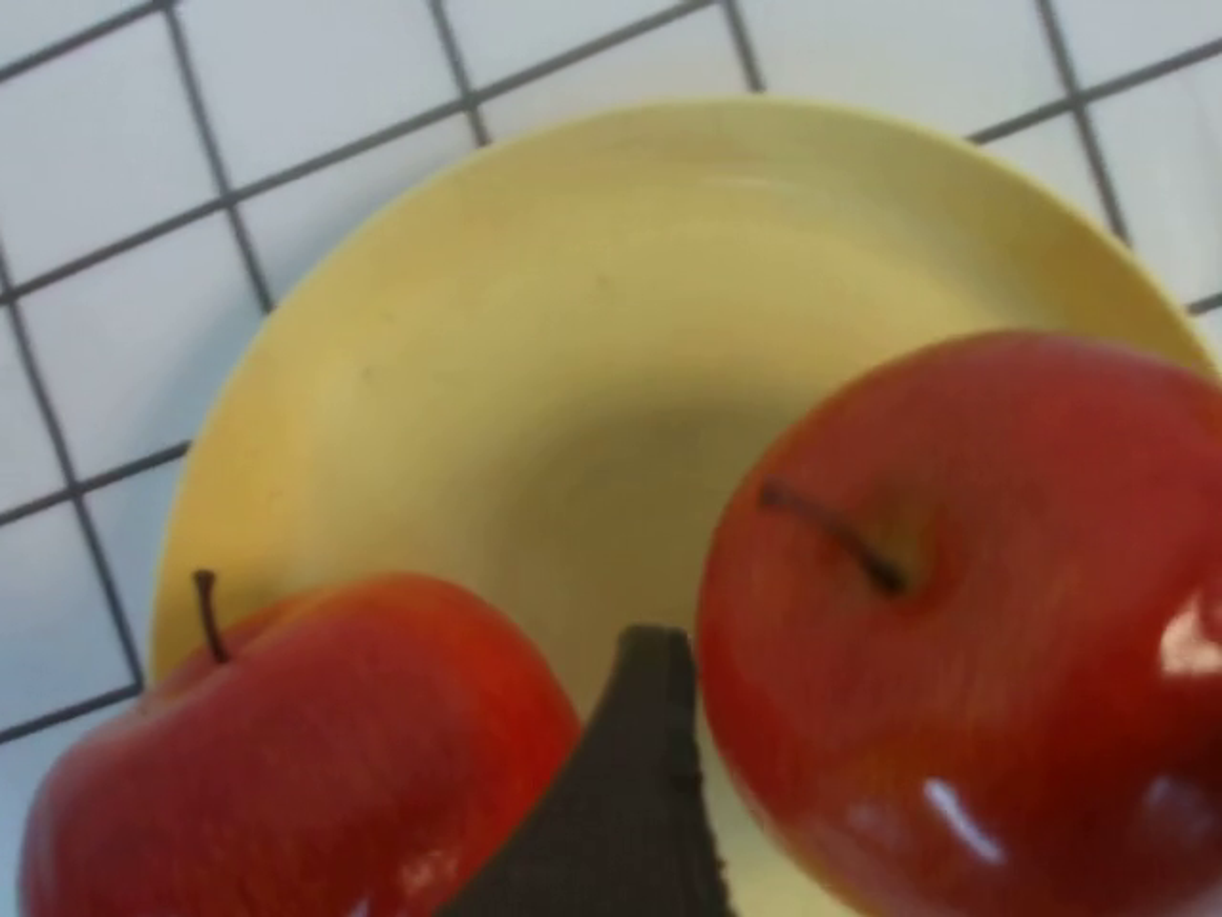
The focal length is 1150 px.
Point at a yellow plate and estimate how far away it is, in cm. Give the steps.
Position in the image: (575, 344)
Opposite edges: (152, 640), (1007, 172)
Apparent size = √((1007 − 152)² + (640 − 172)²) = 975 px
Actual size ≈ 16.7 cm
Depth = focal length × actual size ÷ apparent size = 1150 × 16.7 ÷ 975 = 19.7 cm
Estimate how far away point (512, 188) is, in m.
0.205
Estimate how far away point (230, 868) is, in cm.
14.0
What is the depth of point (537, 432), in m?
0.216
